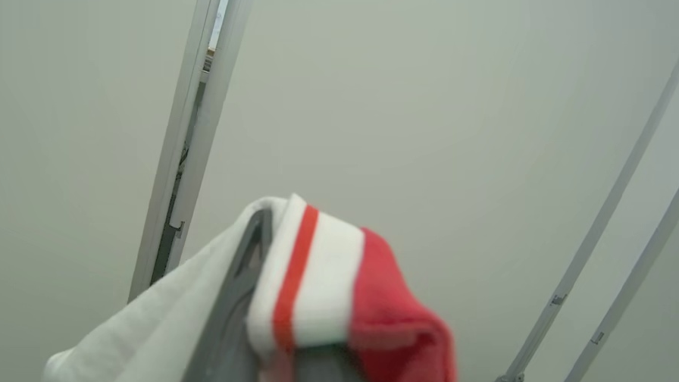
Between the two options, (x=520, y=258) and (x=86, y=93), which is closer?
(x=86, y=93)

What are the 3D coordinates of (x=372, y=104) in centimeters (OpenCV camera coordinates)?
(5.5, -15.3, 67.5)

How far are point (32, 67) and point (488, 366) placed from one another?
128.2cm

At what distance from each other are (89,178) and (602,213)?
1206 millimetres

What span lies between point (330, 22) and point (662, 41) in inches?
32.48

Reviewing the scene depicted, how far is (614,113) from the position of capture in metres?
0.95

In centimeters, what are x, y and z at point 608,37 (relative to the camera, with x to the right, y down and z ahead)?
(55.9, -32.1, 85.3)

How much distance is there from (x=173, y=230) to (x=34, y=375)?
1.236ft

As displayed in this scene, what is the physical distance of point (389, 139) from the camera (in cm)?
71.6

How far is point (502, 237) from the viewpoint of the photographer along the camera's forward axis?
94.4 centimetres

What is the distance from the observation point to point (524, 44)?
76.6 cm

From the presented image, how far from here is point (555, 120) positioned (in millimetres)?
874

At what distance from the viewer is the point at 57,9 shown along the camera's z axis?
1.422 ft

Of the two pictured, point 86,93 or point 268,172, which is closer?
point 86,93

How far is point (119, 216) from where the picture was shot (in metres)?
0.55

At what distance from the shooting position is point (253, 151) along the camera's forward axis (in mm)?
613

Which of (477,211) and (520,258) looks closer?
(477,211)

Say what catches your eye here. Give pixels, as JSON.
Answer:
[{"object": "clothing", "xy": [327, 280]}]
